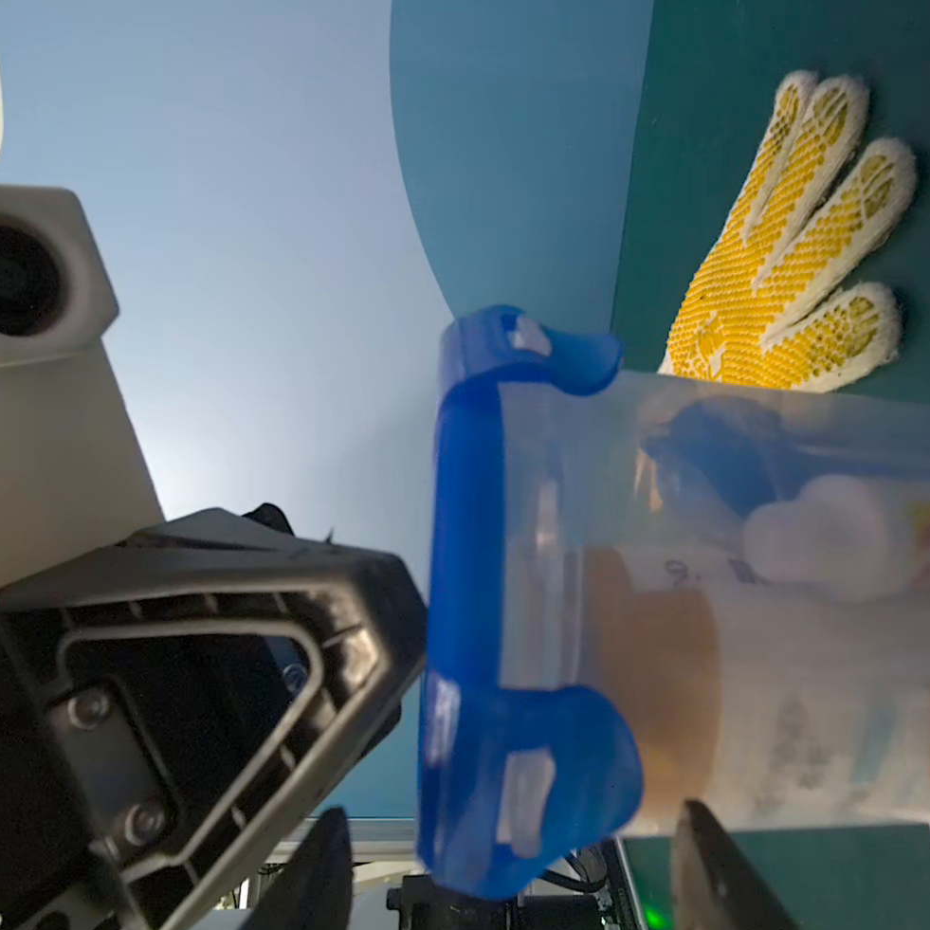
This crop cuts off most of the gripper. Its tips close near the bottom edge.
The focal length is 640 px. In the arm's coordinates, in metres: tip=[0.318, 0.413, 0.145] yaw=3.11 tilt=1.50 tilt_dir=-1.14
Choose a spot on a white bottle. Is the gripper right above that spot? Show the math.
White bottle: at (918, 704)
Going straight down, the gripper lands at: (501, 852)
Error right in the image ≈ 0.023 m
Error up in the image ≈ 0.017 m
Image right, in the arm's axes = (cos(yaw), sin(yaw)) = (cos(3.11), sin(3.11)) = (-1.000, 0.032)
Image up, in the arm's axes = (-sin(yaw), cos(yaw)) = (-0.032, -1.000)
Move = error right × image right + error up × image up = 0.023 × (-1.000, 0.032) + 0.017 × (-0.032, -1.000) = (-0.024, -0.016) m
New position = tip + move = (0.318, 0.413) + (-0.024, -0.016) = (0.294, 0.397) m
Length of the move = √((-0.024)² + (-0.016)²) = 0.029 m
Lined up (within 0.02 m)? 0.029 ≥ 0.02, so no
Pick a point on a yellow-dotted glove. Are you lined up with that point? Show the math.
Yellow-dotted glove: at (798, 250)
Going straight down, the gripper lands at: (501, 852)
Error right in the image ≈ -0.028 m, after correcting for the viewing angle (in raw pixels, the point is right of the landing spot)
Error up in the image ≈ 0.207 m
Image right, in the arm's axes = (cos(yaw), sin(yaw)) = (cos(3.11), sin(3.11)) = (-1.000, 0.032)
Image up, in the arm's axes = (-sin(yaw), cos(yaw)) = (-0.032, -1.000)
Move = error right × image right + error up × image up = -0.028 × (-1.000, 0.032) + 0.207 × (-0.032, -1.000) = (0.021, -0.208) m
New position = tip + move = (0.318, 0.413) + (0.021, -0.208) = (0.339, 0.205) m
Length of the move = √(0.021² + (-0.208)²) = 0.209 m
Lined up (within 0.02 m)? 0.209 ≥ 0.02, so no
